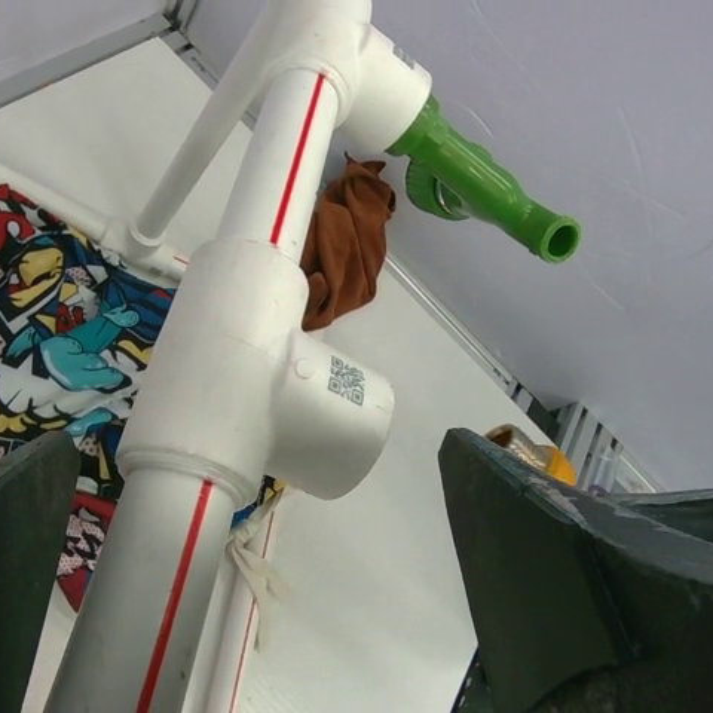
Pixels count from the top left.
Give the along-axis distance from the fingertip plane to the spout seen at (462, 186). Round it.
=> roughly 6 inches
What's the horizontal offset of the spout seen at (462, 186) from the tool tip in this view? Round it.
=> right 3 inches
